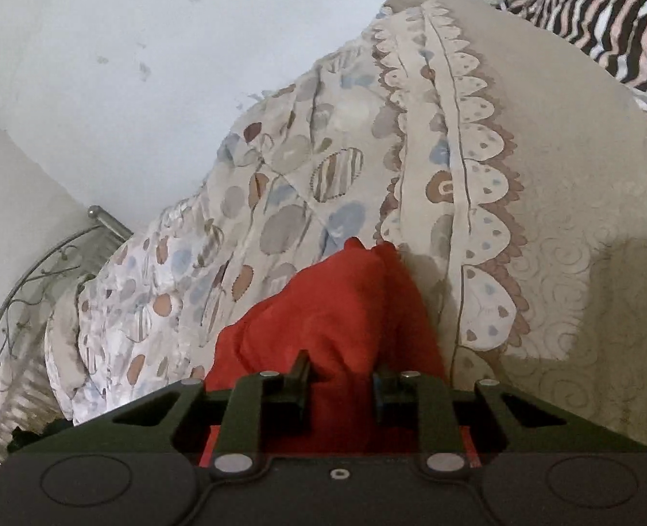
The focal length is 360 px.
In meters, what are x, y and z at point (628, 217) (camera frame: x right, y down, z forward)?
(0.157, -0.025, 0.137)

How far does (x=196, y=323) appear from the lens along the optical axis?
51.2cm

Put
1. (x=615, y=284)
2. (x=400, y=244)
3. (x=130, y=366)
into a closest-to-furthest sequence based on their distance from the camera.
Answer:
1. (x=615, y=284)
2. (x=400, y=244)
3. (x=130, y=366)

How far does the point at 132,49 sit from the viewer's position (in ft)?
3.981

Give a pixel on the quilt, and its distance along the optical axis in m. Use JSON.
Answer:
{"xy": [288, 180], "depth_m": 0.491}

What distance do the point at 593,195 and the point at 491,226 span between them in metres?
0.068

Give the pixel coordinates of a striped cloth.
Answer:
[626, 35]

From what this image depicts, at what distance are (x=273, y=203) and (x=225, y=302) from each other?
146mm

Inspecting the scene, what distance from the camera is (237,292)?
437mm

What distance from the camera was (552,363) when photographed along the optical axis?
0.126m

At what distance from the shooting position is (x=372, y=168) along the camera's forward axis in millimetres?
378

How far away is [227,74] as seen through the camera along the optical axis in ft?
4.264

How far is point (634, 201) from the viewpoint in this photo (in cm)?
13.9

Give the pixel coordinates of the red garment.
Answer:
[336,306]

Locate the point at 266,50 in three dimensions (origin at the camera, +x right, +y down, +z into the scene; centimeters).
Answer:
(-23.0, -82.2, 121.9)

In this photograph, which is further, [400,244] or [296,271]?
[296,271]

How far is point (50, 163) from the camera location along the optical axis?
1651mm

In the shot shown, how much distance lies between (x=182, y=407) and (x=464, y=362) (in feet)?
0.442

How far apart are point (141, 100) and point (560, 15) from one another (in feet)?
5.315

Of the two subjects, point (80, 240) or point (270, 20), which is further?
point (80, 240)
